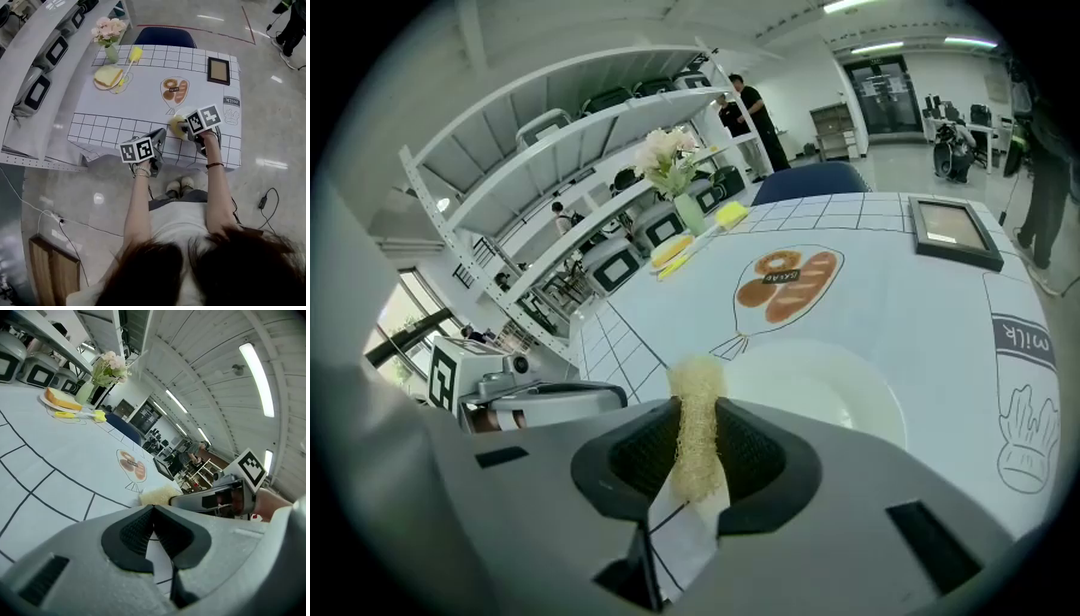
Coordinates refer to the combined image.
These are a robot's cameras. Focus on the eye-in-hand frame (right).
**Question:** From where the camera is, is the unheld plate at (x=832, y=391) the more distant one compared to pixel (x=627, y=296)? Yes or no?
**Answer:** No.

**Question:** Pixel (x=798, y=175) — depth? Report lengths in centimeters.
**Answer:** ~37.6 cm.

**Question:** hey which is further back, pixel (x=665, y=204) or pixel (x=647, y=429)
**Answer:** Pixel (x=665, y=204).

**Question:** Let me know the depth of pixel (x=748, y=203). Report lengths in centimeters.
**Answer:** ~113.4 cm.

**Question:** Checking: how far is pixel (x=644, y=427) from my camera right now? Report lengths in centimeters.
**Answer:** ~6.9 cm.

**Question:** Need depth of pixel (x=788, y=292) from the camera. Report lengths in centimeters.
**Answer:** ~19.5 cm.

